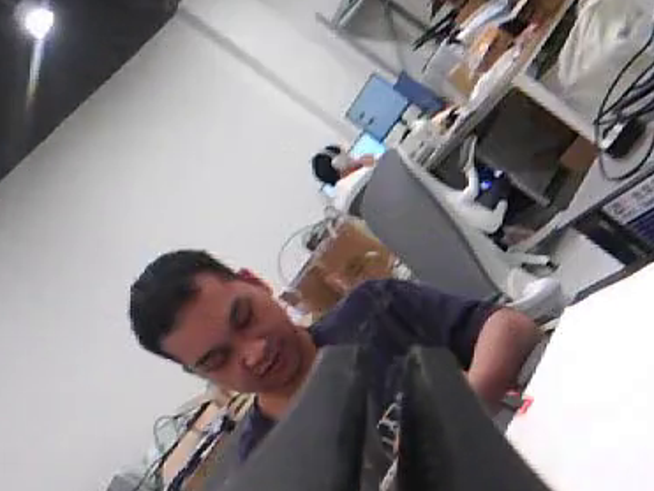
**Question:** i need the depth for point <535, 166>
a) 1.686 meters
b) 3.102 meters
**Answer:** b

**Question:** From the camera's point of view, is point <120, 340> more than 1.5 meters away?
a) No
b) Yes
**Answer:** b

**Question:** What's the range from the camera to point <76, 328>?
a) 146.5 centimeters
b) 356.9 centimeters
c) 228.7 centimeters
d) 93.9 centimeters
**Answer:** b

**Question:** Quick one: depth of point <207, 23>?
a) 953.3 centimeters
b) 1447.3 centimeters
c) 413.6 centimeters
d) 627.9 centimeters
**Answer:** c

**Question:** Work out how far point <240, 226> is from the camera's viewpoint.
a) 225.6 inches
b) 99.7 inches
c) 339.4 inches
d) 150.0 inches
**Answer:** d

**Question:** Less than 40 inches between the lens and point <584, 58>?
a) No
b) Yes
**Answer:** a

